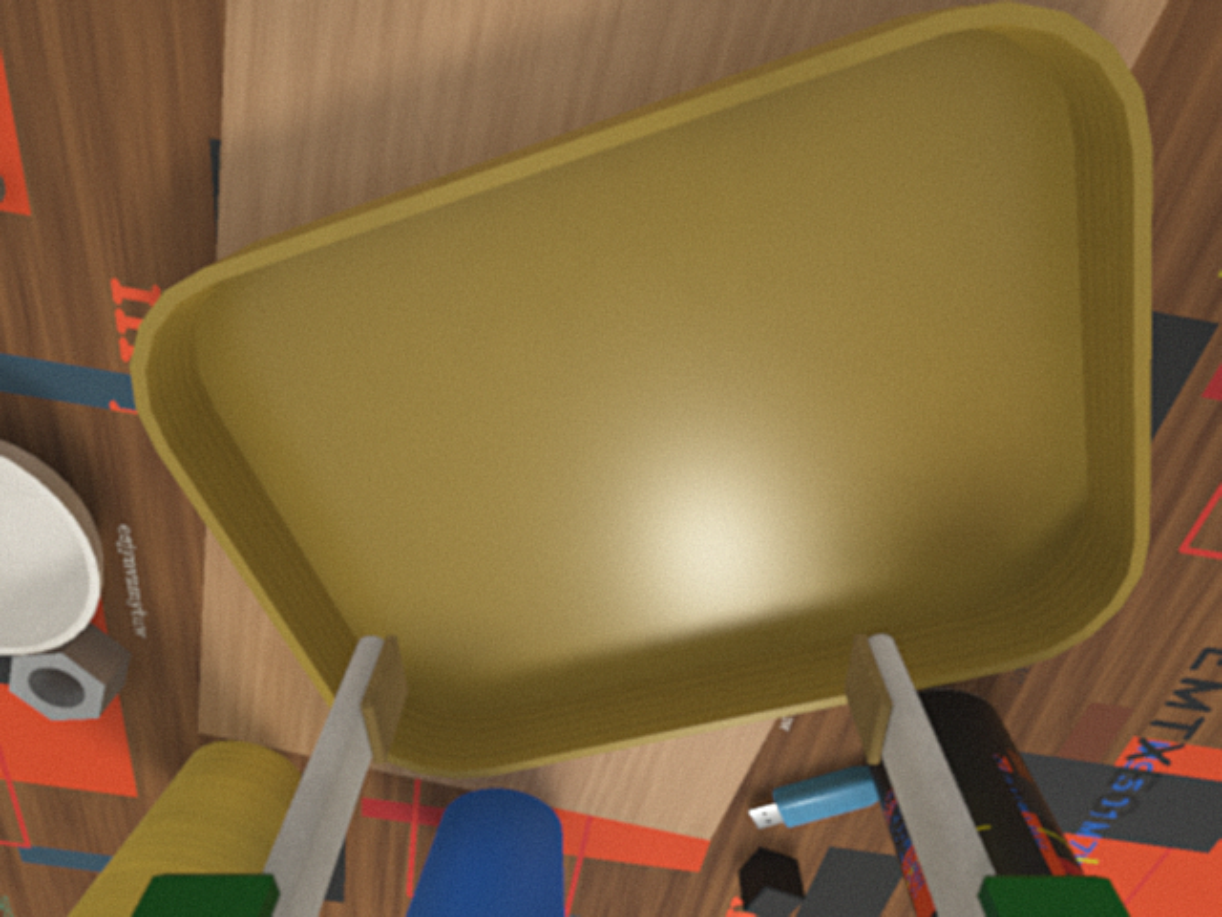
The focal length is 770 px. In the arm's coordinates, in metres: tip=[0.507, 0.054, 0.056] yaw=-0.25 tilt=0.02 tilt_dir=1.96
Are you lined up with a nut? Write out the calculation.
Nut: at (58, 688)
Where the gripper would land: (628, 406)
Error right in the image: about -0.217 m
Error up in the image: about -0.113 m
Image right, in the arm's axes = (cos(yaw), sin(yaw)) = (cos(-0.25), sin(-0.25)) = (0.969, -0.247)
Image up, in the arm's axes = (-sin(yaw), cos(yaw)) = (0.247, 0.969)
Move = error right * image right + error up * image up = -0.217 * (0.969, -0.247) + (-0.113) * (0.247, 0.969) = (-0.238, -0.056) m
Goal = tip + move = (0.507, 0.054) + (-0.238, -0.056) = (0.269, -0.002) m
Distance to move = sqrt((-0.238)^2 + (-0.056)^2) = 0.244 m
Lined up (within 0.02 m)? 0.244 >= 0.02, so no
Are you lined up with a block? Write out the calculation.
Block: at (770, 883)
Where the gripper would land: (628, 406)
Error right in the image: about 0.059 m
Error up in the image: about -0.215 m
Image right, in the arm's axes = (cos(yaw), sin(yaw)) = (cos(-0.25), sin(-0.25)) = (0.969, -0.247)
Image up, in the arm's axes = (-sin(yaw), cos(yaw)) = (0.247, 0.969)
Move = error right * image right + error up * image up = 0.059 * (0.969, -0.247) + (-0.215) * (0.247, 0.969) = (0.004, -0.223) m
Goal = tip + move = (0.507, 0.054) + (0.004, -0.223) = (0.511, -0.169) m
Distance to move = sqrt(0.004^2 + (-0.223)^2) = 0.223 m
Lined up (within 0.02 m)? 0.223 >= 0.02, so no
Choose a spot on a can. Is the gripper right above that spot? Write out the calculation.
Can: at (986, 793)
Where the gripper would land: (628, 406)
Error right in the image: about 0.114 m
Error up in the image: about -0.115 m
Image right, in the arm's axes = (cos(yaw), sin(yaw)) = (cos(-0.25), sin(-0.25)) = (0.969, -0.247)
Image up, in the arm's axes = (-sin(yaw), cos(yaw)) = (0.247, 0.969)
Move = error right * image right + error up * image up = 0.114 * (0.969, -0.247) + (-0.115) * (0.247, 0.969) = (0.082, -0.140) m
Goal = tip + move = (0.507, 0.054) + (0.082, -0.140) = (0.589, -0.086) m
Distance to move = sqrt(0.082^2 + (-0.140)^2) = 0.162 m
Lined up (within 0.02 m)? 0.162 >= 0.02, so no
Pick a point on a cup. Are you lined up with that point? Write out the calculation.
Cup: at (201, 824)
Where the gripper would land: (628, 406)
Error right in the image: about -0.156 m
Error up in the image: about -0.149 m
Image right, in the arm's axes = (cos(yaw), sin(yaw)) = (cos(-0.25), sin(-0.25)) = (0.969, -0.247)
Image up, in the arm's axes = (-sin(yaw), cos(yaw)) = (0.247, 0.969)
Move = error right * image right + error up * image up = -0.156 * (0.969, -0.247) + (-0.149) * (0.247, 0.969) = (-0.188, -0.106) m
Goal = tip + move = (0.507, 0.054) + (-0.188, -0.106) = (0.319, -0.052) m
Distance to move = sqrt((-0.188)^2 + (-0.106)^2) = 0.216 m
Lined up (within 0.02 m)? 0.216 >= 0.02, so no
